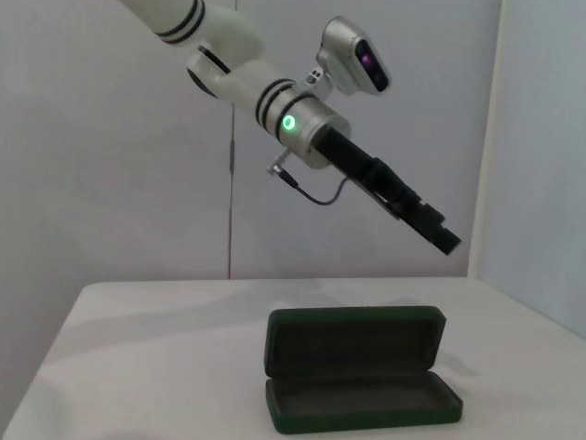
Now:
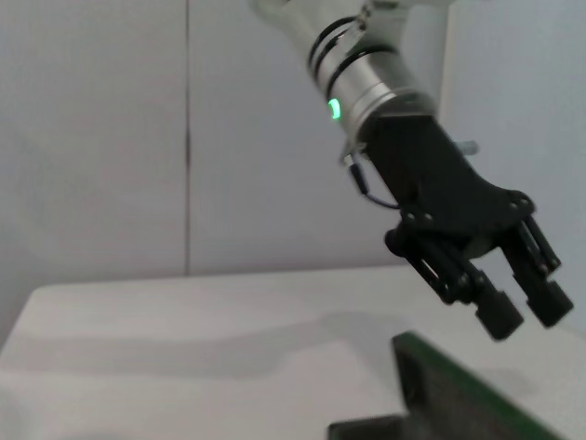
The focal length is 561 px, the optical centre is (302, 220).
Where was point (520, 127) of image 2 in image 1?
[570, 151]
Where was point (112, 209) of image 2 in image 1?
[160, 212]
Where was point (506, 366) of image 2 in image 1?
[536, 398]
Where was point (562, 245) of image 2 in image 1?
out of view
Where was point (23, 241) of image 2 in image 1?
[78, 238]
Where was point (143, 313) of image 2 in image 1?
[183, 315]
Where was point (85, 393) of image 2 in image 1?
[122, 393]
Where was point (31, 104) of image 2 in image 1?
[90, 110]
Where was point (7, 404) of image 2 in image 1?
[51, 399]
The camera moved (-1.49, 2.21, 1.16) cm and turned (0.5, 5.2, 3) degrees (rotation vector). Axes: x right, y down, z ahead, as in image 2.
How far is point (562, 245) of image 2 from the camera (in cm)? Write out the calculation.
Match in image 1: out of view, so can't triangulate
Estimated depth ≈ 64.6 cm
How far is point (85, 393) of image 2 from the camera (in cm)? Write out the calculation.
Match in image 1: (122, 393)
Lens distortion: small
With the camera's turn undone = (122, 393) rotated by (-0.5, -5.2, -3) degrees = (73, 415)
Disparity in y = 415 - 393 = 22 px
Pixels from centre = 415 - 220 = 195 px
Depth = (focal length × move down - pixels from centre × move ahead) / disparity = (561 × 2.21 - 195 × 1.16) / 22 = (1239.81 - 226.2) / 22 = 1013.61 / 22 = 46.1 cm
